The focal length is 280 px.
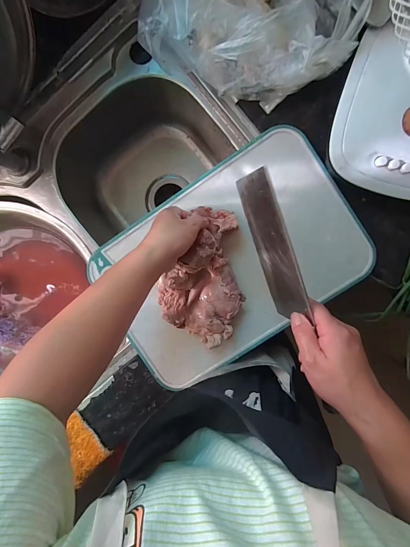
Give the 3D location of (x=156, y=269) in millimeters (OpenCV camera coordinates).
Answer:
(-59, -5, 340)

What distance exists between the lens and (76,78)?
0.454 metres

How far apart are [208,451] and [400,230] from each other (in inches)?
16.70

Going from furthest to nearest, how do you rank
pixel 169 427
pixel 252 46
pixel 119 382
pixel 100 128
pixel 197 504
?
pixel 100 128 > pixel 119 382 > pixel 252 46 > pixel 169 427 > pixel 197 504

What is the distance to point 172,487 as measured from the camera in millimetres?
207

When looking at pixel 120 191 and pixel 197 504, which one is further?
pixel 120 191

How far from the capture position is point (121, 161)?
24.23 inches

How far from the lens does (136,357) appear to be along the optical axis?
1.570 feet

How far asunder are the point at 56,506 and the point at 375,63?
585mm

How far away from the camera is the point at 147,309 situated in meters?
0.464

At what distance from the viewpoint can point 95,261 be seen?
0.460 meters

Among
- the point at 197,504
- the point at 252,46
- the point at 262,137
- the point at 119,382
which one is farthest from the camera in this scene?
the point at 119,382

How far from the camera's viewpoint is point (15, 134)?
0.410 meters

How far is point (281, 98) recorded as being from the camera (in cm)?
41.7

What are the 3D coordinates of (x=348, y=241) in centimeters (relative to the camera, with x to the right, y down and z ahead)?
(22.5, -5.0, 44.2)

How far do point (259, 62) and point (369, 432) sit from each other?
454mm

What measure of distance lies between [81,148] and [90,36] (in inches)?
7.19

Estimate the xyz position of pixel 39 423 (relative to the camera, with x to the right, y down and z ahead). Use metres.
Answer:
(-0.139, 0.126, 0.237)

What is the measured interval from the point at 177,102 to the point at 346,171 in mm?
309

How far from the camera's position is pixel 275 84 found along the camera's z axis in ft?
1.264

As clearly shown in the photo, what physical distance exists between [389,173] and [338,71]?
15.9 centimetres

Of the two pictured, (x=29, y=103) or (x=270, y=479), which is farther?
(x=29, y=103)

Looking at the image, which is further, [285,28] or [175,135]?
[175,135]
